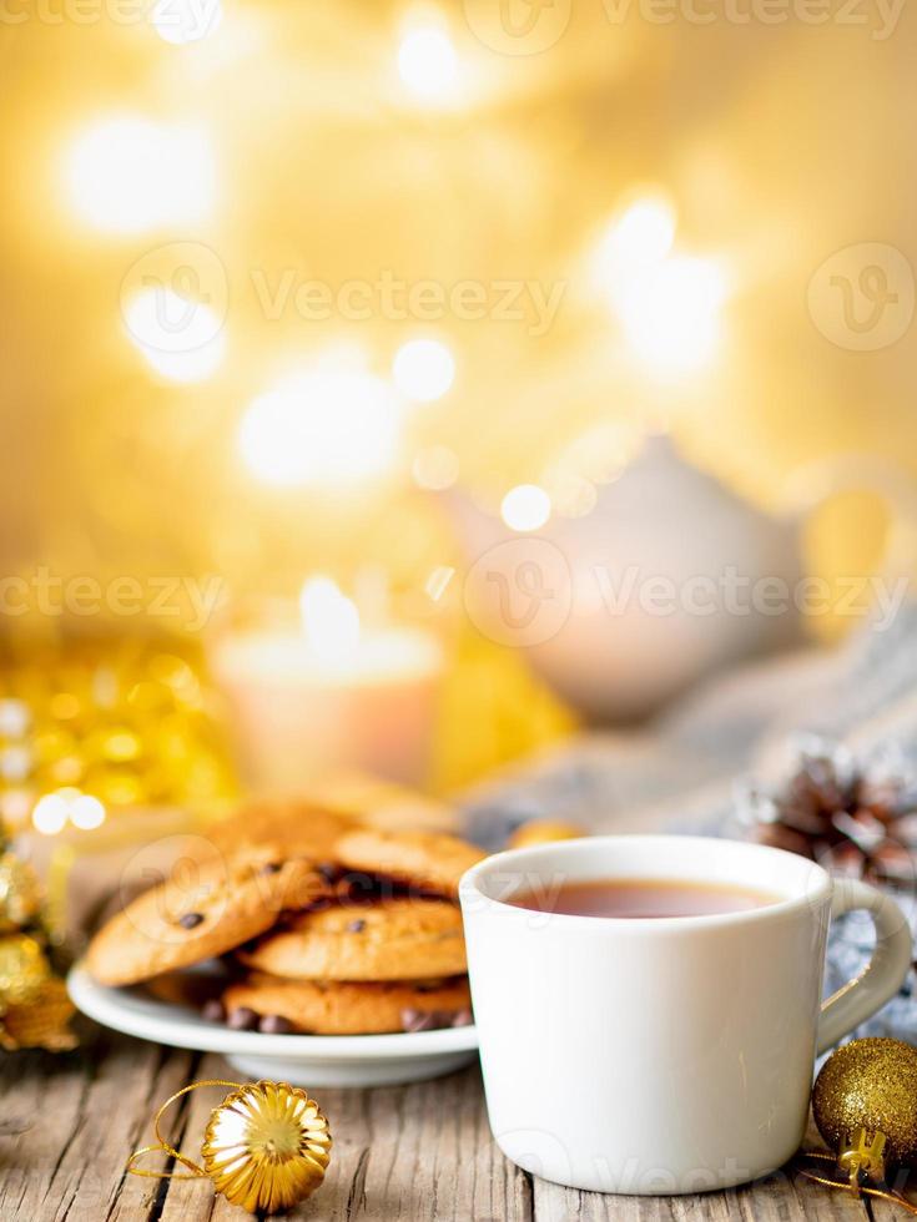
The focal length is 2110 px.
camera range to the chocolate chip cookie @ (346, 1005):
0.521m.
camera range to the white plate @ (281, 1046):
0.513m.
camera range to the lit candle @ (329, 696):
0.785m.
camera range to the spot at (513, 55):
0.970m.
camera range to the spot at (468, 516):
0.842m.
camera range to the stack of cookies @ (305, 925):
0.531m.
